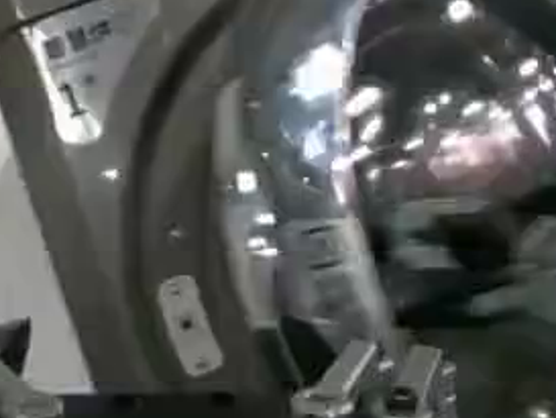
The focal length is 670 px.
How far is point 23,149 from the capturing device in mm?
562

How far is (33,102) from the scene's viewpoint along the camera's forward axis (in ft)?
1.81

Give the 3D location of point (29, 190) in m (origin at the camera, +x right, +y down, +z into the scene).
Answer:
(-0.218, -0.015, 0.564)

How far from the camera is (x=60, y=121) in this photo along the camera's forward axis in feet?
1.80

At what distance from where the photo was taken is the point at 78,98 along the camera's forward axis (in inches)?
21.81

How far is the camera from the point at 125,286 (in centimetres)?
55.8

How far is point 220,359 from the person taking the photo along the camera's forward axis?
0.56 metres

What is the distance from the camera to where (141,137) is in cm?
56.3

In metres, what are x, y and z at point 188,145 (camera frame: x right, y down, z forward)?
(-0.077, -0.054, 0.570)

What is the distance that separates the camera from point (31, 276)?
1.20m

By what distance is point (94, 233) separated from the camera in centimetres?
55.5

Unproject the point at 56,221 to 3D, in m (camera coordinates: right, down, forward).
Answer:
(-0.192, 0.011, 0.561)
